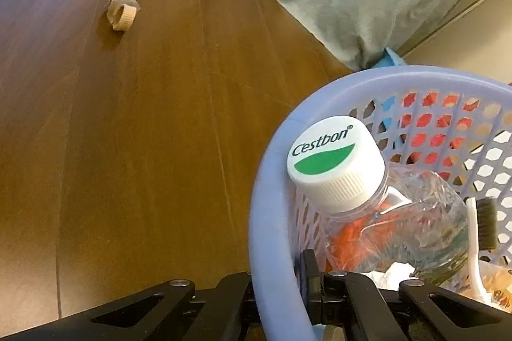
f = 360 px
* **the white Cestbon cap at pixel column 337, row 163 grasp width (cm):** 3
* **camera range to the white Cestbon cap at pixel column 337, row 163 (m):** 0.11
